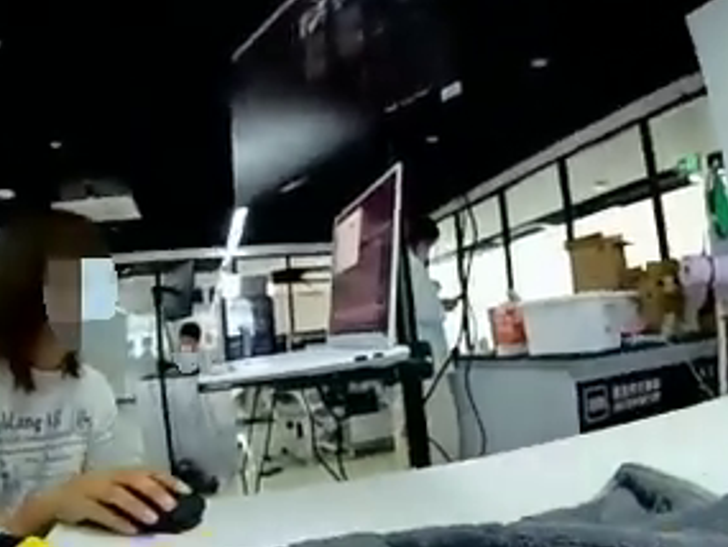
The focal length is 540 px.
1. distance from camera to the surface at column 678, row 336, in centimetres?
228.9 cm
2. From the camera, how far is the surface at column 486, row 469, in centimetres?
53.9 cm
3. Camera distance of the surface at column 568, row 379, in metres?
1.989 m
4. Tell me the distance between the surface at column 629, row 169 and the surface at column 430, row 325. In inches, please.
93.8 in
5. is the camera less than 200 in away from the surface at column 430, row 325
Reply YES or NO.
YES
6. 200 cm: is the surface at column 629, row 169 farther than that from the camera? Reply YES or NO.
YES
